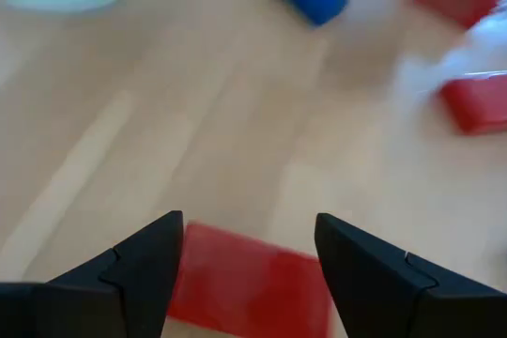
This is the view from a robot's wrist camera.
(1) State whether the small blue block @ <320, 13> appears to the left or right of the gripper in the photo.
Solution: right
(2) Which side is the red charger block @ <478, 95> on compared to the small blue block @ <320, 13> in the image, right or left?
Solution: right
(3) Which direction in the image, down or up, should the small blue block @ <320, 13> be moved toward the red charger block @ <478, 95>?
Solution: down
